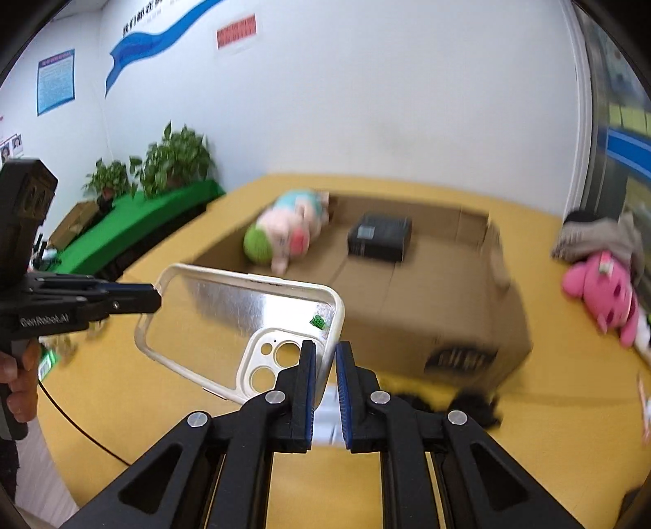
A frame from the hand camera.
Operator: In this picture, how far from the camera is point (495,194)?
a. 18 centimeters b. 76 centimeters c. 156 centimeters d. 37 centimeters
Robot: b.
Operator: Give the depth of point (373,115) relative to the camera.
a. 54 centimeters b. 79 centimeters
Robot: b.
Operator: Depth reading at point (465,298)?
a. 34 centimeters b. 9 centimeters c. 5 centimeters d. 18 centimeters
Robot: a.
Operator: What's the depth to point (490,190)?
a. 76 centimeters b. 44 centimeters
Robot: a.
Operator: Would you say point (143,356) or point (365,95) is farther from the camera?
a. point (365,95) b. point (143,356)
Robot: a.
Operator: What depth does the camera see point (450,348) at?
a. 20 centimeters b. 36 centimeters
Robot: a.
